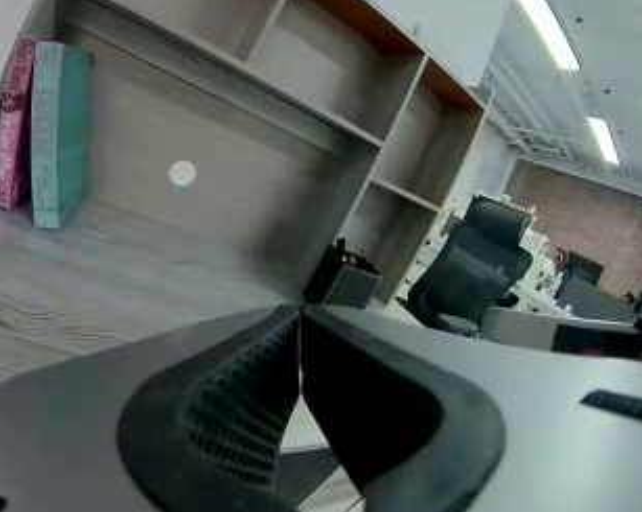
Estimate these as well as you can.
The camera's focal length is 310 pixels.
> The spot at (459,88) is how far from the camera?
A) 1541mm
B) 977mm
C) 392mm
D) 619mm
D)
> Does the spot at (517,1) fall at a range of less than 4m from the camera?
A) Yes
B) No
A)
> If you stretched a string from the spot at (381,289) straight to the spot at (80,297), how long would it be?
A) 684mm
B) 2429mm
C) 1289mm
A)
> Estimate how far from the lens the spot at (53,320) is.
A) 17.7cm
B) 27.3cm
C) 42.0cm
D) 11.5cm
B)
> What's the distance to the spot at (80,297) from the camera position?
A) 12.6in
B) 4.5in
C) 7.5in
A)
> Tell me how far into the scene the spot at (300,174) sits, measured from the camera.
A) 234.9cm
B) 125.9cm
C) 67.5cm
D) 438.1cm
C)
